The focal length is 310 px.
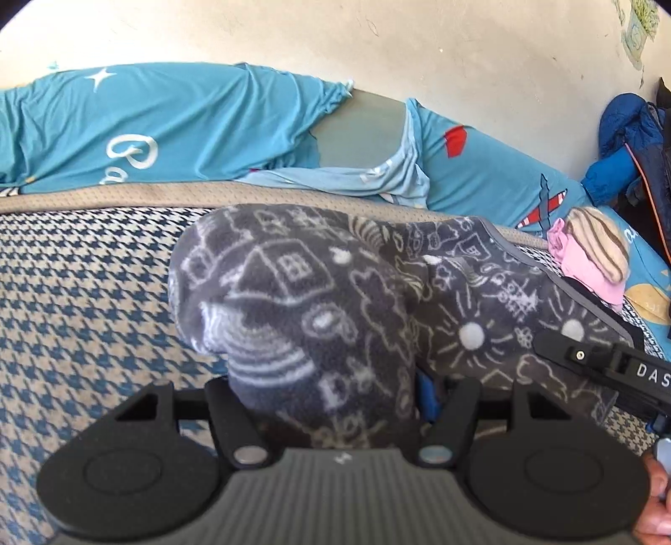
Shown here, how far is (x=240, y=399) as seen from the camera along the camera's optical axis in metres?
0.085

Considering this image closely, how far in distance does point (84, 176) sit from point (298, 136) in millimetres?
298

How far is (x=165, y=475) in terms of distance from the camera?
4.8 cm

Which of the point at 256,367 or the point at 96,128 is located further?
the point at 96,128

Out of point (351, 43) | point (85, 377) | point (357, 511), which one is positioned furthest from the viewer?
point (351, 43)

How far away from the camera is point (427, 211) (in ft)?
1.535

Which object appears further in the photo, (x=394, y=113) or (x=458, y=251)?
(x=394, y=113)

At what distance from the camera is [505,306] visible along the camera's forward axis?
17.0cm

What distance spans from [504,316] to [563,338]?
0.133 ft

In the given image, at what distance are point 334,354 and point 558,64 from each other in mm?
802

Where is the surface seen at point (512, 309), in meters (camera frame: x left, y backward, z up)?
(-0.102, -0.168, -0.012)

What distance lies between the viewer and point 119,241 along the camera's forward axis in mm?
270

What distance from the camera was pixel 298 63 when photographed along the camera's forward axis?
1.259 ft

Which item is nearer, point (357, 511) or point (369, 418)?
point (357, 511)

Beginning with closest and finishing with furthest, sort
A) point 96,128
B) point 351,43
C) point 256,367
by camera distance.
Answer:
point 256,367, point 96,128, point 351,43

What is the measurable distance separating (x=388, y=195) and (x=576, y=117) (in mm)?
620

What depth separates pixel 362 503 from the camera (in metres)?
0.046

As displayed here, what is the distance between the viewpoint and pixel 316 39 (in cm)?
36.3

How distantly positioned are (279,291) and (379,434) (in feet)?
0.177

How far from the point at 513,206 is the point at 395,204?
288 millimetres

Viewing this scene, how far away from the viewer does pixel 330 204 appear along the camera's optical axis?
1.321ft

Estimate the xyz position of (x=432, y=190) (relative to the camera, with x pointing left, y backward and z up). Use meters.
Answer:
(-0.145, -0.475, 0.159)

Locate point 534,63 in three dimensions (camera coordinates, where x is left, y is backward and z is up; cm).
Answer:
(-40.6, -43.8, 47.9)
